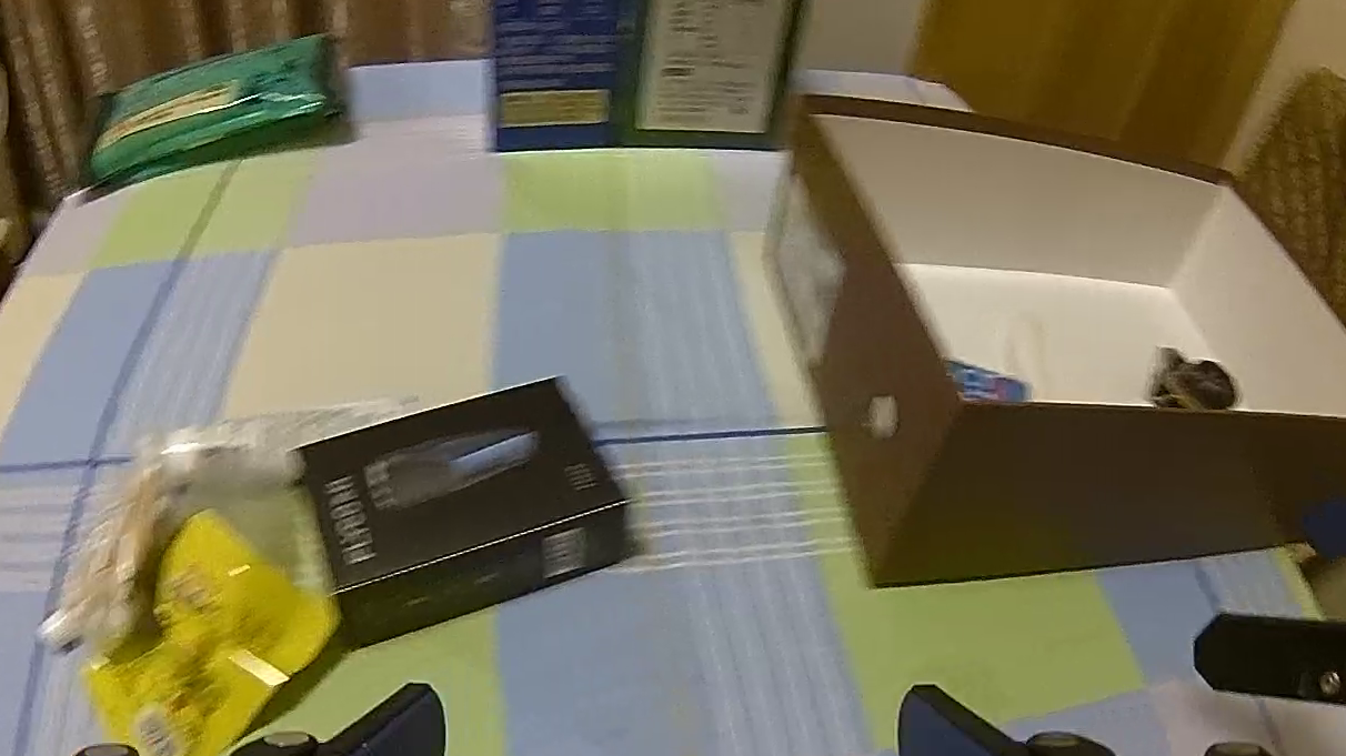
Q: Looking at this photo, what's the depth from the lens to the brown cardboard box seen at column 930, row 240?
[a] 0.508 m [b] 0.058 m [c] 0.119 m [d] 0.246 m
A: [a] 0.508 m
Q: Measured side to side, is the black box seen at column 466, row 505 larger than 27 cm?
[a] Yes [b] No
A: [b] No
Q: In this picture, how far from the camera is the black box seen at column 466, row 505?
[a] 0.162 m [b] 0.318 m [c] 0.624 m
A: [b] 0.318 m
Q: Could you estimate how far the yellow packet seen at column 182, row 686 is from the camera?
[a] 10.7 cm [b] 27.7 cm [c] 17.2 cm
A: [b] 27.7 cm
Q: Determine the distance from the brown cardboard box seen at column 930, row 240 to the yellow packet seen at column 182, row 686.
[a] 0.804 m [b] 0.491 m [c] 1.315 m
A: [b] 0.491 m
